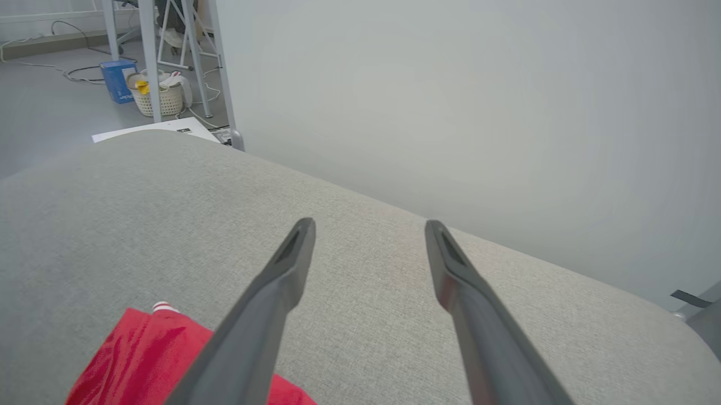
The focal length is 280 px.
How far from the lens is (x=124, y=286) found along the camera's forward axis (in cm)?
28.4

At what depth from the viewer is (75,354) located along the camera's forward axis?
0.778ft

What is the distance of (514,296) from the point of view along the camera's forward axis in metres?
0.33

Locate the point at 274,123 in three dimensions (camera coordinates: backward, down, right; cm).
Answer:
(-64.5, -18.2, -19.8)

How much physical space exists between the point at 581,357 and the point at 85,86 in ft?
7.13

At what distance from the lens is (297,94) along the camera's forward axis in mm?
580

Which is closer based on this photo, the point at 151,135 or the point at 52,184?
the point at 52,184

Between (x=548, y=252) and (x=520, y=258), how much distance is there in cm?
16.4

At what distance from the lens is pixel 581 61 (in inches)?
13.84

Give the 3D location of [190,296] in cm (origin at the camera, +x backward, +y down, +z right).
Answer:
(-28.4, 9.8, -17.4)

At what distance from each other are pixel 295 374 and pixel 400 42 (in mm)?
472

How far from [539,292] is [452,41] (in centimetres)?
37.2

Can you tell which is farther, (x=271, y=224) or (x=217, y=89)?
(x=217, y=89)

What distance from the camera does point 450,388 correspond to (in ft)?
0.80

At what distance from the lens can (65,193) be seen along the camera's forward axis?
1.216ft

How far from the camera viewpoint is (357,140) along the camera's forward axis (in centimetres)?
56.9

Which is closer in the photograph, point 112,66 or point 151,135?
point 151,135

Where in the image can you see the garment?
[140,359]
